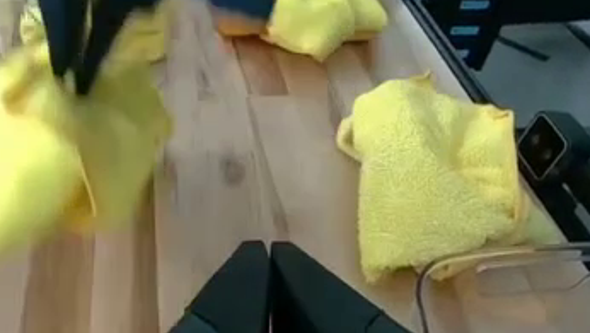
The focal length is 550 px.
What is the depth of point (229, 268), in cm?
9.1
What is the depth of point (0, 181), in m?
0.252
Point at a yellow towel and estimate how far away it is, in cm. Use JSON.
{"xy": [444, 200], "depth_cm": 36.5}
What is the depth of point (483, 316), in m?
0.375
